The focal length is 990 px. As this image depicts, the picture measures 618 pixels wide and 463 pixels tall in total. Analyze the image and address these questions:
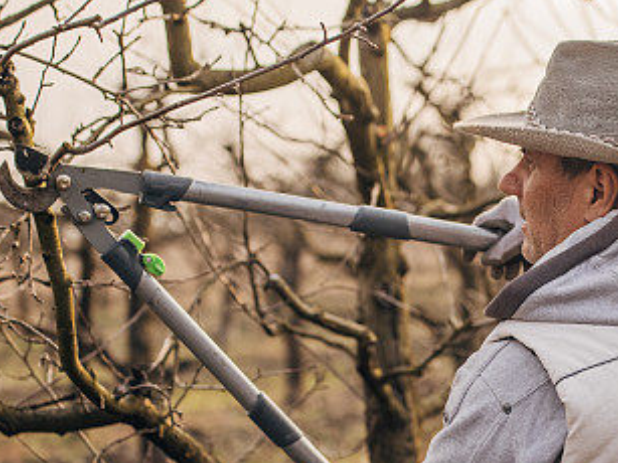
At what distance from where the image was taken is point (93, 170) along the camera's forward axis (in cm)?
205

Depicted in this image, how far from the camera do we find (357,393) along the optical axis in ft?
10.8

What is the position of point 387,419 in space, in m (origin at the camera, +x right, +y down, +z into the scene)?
(0.24, 0.59, 3.05)

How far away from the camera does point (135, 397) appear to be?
2.32 metres

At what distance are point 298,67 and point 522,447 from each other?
1250 mm

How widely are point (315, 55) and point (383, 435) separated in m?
1.20

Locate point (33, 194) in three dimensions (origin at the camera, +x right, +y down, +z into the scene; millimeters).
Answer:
(-505, -63, 1974)

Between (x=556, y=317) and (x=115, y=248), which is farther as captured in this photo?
(x=115, y=248)

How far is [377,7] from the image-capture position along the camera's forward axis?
2939mm

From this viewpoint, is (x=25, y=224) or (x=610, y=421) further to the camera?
(x=25, y=224)

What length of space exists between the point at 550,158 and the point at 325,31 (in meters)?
0.53

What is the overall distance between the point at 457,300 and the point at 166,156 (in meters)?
1.77

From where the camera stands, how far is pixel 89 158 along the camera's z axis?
2.94m

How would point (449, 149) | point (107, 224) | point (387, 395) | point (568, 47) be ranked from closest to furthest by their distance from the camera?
1. point (568, 47)
2. point (107, 224)
3. point (387, 395)
4. point (449, 149)

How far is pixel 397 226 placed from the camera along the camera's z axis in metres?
2.24

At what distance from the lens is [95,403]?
7.27ft

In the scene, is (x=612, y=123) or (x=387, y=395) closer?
(x=612, y=123)

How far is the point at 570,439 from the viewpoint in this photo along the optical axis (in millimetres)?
1477

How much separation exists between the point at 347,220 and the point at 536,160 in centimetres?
54

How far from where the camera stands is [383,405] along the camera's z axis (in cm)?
301

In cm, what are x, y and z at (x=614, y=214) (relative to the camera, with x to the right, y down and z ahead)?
(51, -3, 162)

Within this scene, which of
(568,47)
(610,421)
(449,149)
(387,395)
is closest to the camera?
(610,421)

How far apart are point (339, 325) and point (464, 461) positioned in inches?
47.4
